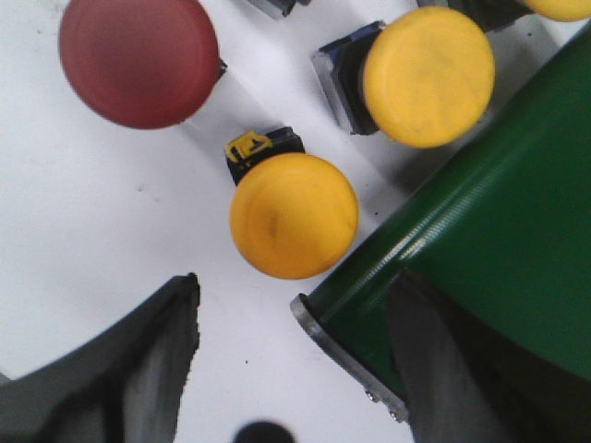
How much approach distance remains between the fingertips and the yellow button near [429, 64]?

3.4 centimeters

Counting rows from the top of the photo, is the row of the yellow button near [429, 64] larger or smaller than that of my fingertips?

smaller

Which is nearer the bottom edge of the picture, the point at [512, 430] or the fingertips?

the point at [512, 430]

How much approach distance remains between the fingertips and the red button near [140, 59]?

2.2 centimeters

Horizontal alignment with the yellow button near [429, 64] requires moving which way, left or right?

right

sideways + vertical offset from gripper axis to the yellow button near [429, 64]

right by 3.8 centimeters, up by 6.3 centimeters

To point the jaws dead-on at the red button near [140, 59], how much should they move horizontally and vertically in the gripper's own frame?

left by 3.8 centimeters, up by 6.5 centimeters

